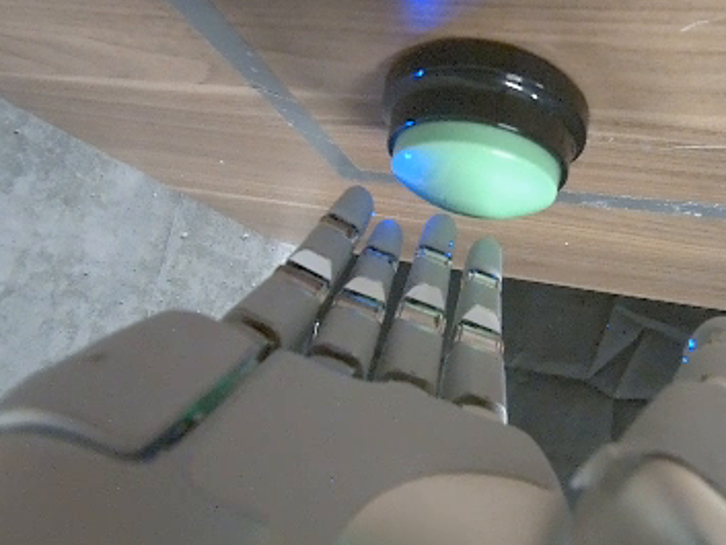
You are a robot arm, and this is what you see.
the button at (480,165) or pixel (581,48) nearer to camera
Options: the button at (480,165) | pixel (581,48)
pixel (581,48)
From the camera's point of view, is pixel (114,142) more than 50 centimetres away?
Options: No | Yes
No
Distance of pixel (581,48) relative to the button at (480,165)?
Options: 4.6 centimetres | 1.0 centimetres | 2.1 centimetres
4.6 centimetres
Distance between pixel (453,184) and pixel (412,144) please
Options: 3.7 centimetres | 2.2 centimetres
2.2 centimetres
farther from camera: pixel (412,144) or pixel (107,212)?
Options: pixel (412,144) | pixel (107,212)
pixel (107,212)
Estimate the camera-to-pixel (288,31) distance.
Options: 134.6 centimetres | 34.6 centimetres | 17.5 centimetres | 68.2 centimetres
17.5 centimetres
